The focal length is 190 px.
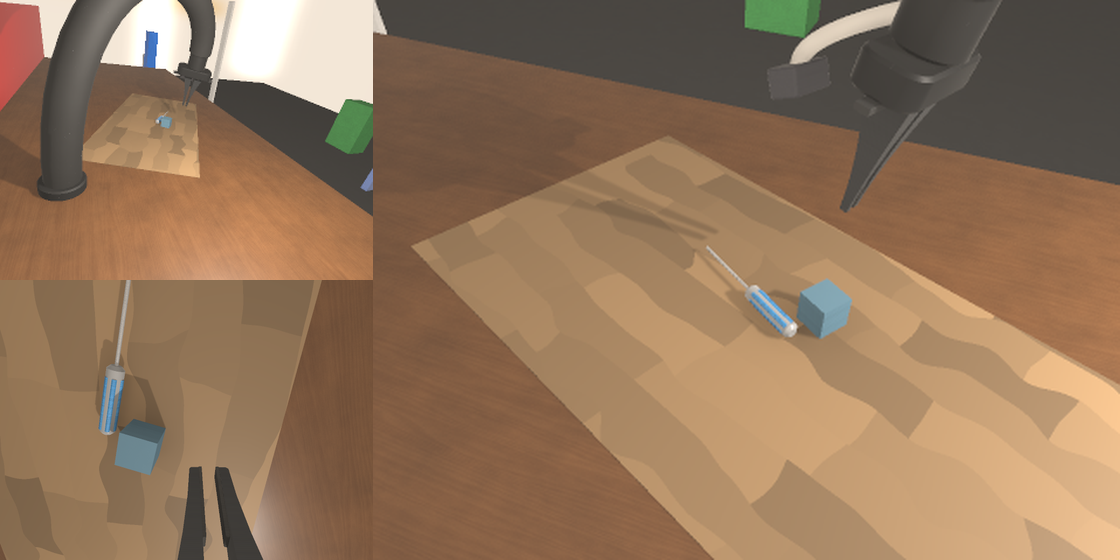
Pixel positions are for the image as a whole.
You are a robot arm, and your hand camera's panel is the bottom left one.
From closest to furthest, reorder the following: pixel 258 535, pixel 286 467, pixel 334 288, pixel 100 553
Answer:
pixel 334 288 → pixel 286 467 → pixel 258 535 → pixel 100 553

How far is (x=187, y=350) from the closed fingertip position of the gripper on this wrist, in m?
0.099

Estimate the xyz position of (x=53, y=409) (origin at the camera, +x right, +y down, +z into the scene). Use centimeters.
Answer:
(-12.7, -1.0, 18.6)

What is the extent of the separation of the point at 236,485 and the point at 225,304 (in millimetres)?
159

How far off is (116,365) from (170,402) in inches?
2.07

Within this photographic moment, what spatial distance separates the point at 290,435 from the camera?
0.170 m

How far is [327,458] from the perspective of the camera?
6.83 inches

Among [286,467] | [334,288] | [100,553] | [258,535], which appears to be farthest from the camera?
[100,553]

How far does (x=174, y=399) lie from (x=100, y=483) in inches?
5.06

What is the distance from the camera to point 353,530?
0.648 ft

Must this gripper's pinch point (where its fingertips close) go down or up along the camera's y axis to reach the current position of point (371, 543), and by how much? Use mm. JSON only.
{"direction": "down", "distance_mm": 103}

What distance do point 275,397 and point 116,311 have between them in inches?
5.62

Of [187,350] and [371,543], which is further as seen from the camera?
[371,543]

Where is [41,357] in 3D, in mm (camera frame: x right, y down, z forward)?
(-126, -54, 169)

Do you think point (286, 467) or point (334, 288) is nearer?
point (334, 288)

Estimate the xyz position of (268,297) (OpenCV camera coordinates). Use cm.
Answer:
(5.8, -8.5, 13.6)

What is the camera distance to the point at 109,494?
8.50 inches

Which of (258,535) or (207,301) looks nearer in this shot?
(207,301)

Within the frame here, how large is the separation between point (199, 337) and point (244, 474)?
13.0cm

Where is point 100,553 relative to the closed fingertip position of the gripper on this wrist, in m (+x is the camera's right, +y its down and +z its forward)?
(-0.124, 0.149, 0.157)

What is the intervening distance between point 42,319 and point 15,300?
23mm

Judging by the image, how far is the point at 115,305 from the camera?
14.8cm

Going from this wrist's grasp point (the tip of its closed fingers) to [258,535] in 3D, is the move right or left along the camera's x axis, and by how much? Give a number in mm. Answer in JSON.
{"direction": "right", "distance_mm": 68}

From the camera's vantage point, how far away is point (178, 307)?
0.144 metres

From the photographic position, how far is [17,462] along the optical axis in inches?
8.42

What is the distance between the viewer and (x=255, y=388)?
0.158 m

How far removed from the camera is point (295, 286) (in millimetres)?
132
